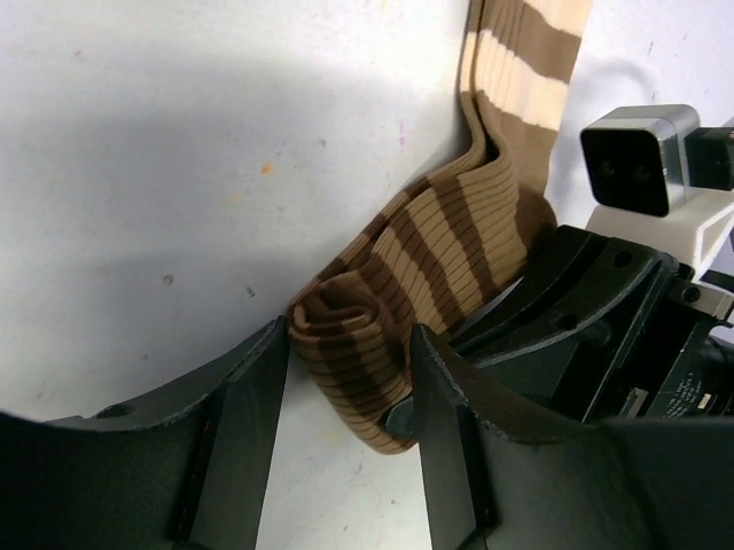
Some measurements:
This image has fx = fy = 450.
Q1. Please report the left/right offset of the brown striped sock from the gripper. I need it in inches. Positive means right.
A1. +1.7

Q2. What forward advance puts the fingertips level with the brown striped sock? I need it in inches.
A2. 1.9

